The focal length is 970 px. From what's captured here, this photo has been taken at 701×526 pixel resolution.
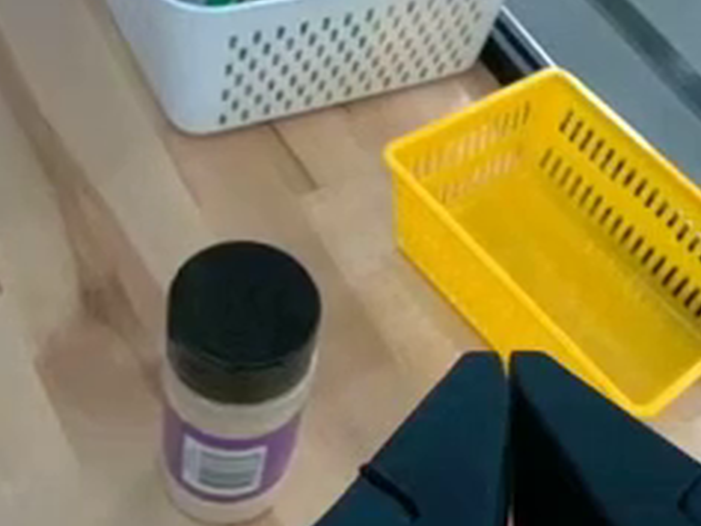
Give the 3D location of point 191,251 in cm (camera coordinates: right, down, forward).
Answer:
(-6.7, -0.5, 42.6)

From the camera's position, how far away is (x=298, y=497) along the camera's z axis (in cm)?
36.8

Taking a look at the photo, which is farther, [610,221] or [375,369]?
[610,221]

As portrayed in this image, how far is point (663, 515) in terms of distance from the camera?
6.7 cm

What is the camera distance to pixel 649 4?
2.020 metres

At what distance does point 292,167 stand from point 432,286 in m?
0.089

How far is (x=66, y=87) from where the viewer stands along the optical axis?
472mm

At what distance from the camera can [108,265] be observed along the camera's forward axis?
1.365 ft

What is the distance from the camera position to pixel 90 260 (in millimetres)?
416

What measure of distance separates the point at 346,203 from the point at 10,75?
171 millimetres

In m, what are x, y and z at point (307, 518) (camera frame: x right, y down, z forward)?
(-0.015, 0.094, 0.363)

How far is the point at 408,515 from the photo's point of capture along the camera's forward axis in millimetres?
69

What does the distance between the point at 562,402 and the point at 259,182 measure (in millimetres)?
373

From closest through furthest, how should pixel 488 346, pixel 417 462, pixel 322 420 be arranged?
pixel 417 462
pixel 322 420
pixel 488 346

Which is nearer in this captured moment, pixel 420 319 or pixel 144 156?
pixel 420 319

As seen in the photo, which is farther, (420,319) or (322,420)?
(420,319)

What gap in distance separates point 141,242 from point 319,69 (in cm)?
11.3

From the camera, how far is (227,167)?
0.457m

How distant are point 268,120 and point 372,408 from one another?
0.155 meters

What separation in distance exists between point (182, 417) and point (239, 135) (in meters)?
0.194

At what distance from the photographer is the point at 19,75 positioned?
18.61 inches

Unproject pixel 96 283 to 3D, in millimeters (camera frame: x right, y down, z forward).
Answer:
(-103, 8, 409)

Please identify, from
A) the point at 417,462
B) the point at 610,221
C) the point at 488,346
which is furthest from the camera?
the point at 610,221
